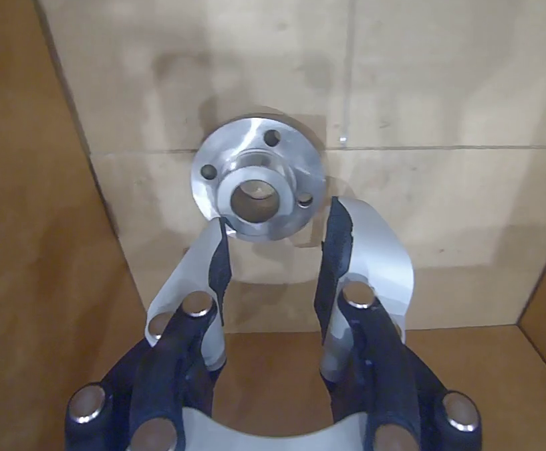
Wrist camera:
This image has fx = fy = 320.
In this image, the depth of the flange at pixel 240,142 is roughly 14cm.
Seen from the camera, the spot at pixel 194,324 lies at a depth of 8cm.
The camera is separated from the spot at pixel 244,130 by 13cm.
In camera coordinates, the spot at pixel 518,97 has a depth of 13cm.
